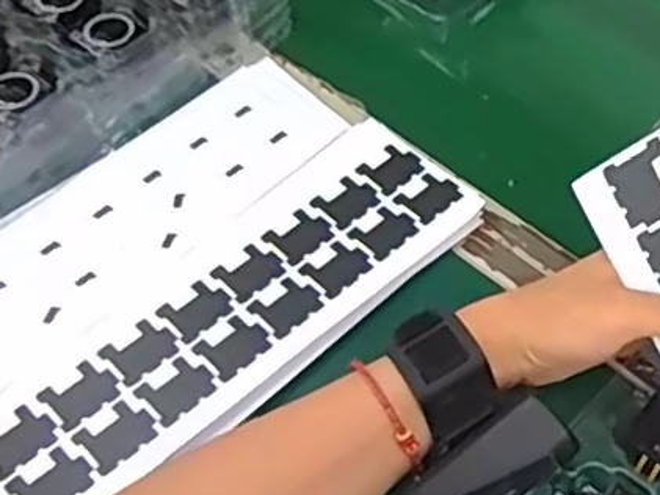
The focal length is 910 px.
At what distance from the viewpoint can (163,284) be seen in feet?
1.58

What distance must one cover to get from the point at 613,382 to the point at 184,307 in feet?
0.71

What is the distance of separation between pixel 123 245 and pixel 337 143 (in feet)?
0.42

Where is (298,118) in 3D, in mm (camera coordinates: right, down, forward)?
(-16, -75, 548)

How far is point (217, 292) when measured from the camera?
18.76 inches

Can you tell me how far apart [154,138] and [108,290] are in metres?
0.10

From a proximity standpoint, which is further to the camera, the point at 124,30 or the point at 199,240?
the point at 124,30

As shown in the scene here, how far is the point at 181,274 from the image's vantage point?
0.49 metres

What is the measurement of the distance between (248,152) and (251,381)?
15.0 cm

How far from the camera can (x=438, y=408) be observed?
0.39 meters

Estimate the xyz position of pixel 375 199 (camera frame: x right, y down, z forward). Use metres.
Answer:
(0.026, -0.026, 0.502)

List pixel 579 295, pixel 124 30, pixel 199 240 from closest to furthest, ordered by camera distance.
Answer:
pixel 579 295
pixel 199 240
pixel 124 30

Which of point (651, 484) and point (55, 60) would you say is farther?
point (55, 60)

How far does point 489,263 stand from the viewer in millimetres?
481

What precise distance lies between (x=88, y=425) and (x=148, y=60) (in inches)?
8.85

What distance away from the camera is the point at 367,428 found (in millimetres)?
372

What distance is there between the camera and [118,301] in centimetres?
48.1

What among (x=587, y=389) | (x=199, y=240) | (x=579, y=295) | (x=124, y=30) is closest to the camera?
(x=579, y=295)

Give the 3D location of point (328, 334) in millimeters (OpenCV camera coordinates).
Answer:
(0, 43, 452)

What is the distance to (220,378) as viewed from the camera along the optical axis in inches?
17.50

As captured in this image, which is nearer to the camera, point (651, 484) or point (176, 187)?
point (651, 484)

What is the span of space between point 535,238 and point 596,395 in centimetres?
11.2

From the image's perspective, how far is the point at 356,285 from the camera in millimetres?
466
